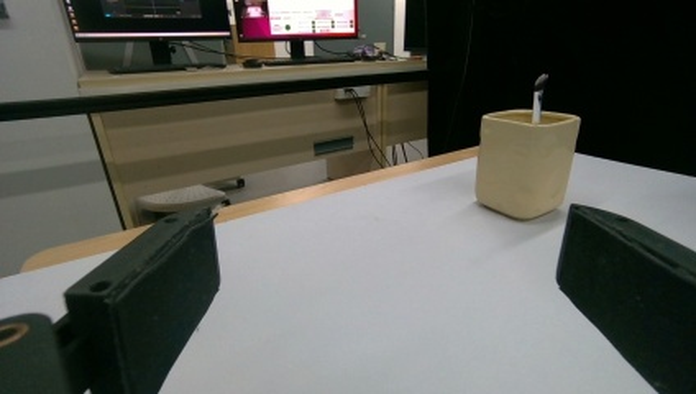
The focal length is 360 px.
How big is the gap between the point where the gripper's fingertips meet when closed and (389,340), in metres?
0.159

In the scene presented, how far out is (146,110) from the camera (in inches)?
48.80

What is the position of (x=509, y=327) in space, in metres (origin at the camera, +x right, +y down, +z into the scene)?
(0.113, 0.092, 0.249)

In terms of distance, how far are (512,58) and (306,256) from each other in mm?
1259

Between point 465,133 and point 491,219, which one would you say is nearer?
point 491,219

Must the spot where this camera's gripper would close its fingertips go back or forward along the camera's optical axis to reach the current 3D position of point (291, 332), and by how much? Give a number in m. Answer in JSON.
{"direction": "forward", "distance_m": 0.140}

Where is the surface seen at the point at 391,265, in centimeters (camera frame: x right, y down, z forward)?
(3.9, 6.3, 32.8)

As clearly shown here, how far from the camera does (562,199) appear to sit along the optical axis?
41.0cm

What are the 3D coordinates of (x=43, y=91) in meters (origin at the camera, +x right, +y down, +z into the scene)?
(-0.901, -0.312, 1.043)

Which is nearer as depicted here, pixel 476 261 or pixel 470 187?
pixel 476 261

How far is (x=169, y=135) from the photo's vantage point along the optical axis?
1.311 meters

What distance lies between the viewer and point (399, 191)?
49.6 cm

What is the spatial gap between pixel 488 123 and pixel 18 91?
4.203ft

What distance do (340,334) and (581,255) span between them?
0.642ft

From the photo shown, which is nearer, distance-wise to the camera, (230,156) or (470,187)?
(470,187)

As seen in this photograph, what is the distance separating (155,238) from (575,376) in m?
0.243

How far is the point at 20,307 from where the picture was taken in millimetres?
287

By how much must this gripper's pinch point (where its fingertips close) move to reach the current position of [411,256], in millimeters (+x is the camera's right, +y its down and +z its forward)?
(50, 50, 225)

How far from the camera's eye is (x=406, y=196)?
47.9 centimetres

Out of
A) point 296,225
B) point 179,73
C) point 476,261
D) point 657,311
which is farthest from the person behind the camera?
point 179,73

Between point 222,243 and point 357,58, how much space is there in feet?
5.447

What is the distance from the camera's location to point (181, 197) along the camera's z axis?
183.4 cm

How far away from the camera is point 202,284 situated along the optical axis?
0.084 m

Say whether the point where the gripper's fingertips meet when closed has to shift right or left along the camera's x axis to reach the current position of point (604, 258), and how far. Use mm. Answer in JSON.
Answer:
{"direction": "right", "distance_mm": 45}

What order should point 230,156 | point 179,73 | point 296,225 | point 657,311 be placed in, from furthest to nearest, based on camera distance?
point 230,156
point 179,73
point 296,225
point 657,311

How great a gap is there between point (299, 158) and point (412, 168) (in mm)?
1042

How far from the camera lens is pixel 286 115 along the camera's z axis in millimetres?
1516
